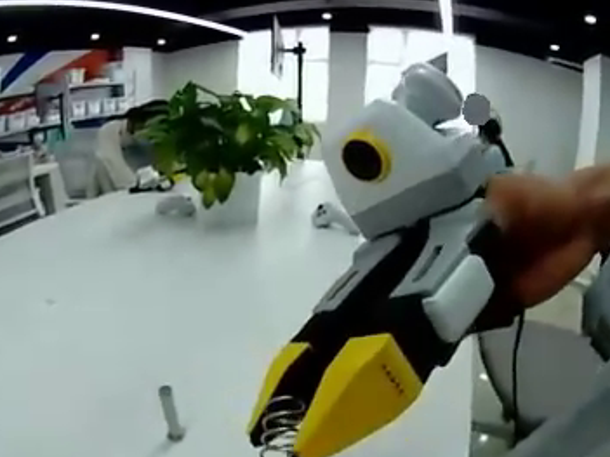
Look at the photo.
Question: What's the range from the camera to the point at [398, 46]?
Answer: 519.2 cm

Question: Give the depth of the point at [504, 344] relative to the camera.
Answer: 89.3 cm

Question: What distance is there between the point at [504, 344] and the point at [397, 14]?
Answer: 563.5 cm

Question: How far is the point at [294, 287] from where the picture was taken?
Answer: 56.1 cm

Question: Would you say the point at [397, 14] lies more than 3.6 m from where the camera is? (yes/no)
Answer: Yes

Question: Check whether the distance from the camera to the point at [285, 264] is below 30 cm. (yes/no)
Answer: No

